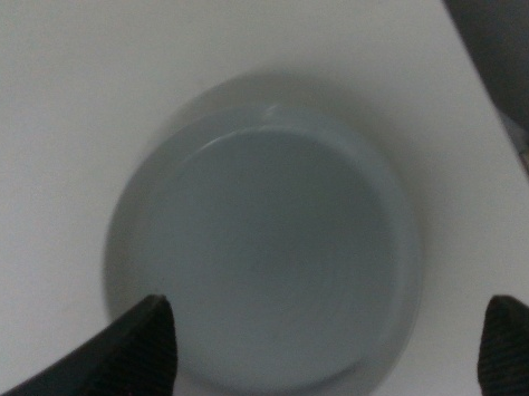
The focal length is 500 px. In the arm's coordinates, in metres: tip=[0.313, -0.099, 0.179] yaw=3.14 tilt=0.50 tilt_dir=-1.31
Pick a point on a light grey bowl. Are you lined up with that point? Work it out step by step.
Light grey bowl: at (261, 245)
Spot straight below the gripper: (353, 298)
Error right in the picture ≈ -0.053 m
Error up in the picture ≈ 0.031 m
Picture right, in the arm's axes = (cos(yaw), sin(yaw)) = (cos(3.14), sin(3.14)) = (-1.000, 0.002)
Picture up, in the arm's axes = (-sin(yaw), cos(yaw)) = (-0.002, -1.000)
Move = error right * picture right + error up * picture up = -0.053 * (-1.000, 0.002) + 0.031 * (-0.002, -1.000) = (0.053, -0.031) m
Goal = tip + move = (0.313, -0.099) + (0.053, -0.031) = (0.366, -0.130) m
Distance to move = sqrt(0.053^2 + (-0.031)^2) = 0.061 m
Lined up (within 0.02 m)? 0.061 >= 0.02, so no
